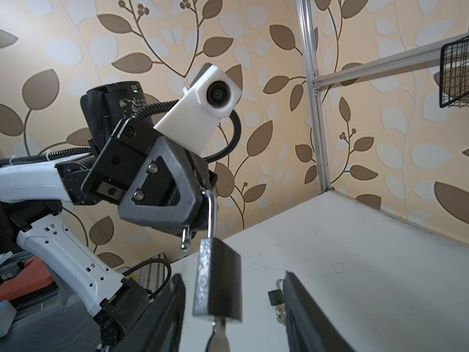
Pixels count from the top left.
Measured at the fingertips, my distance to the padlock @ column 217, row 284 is 0.7in.
